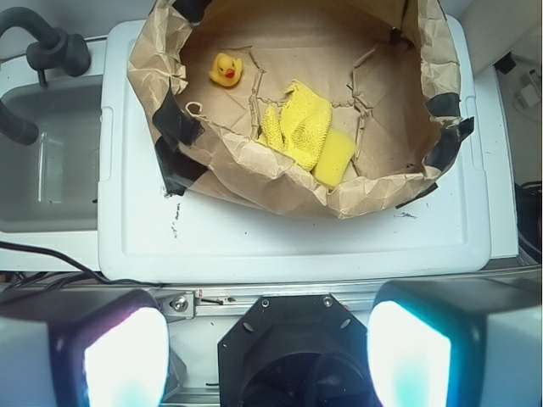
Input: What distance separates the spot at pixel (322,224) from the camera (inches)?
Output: 12.1
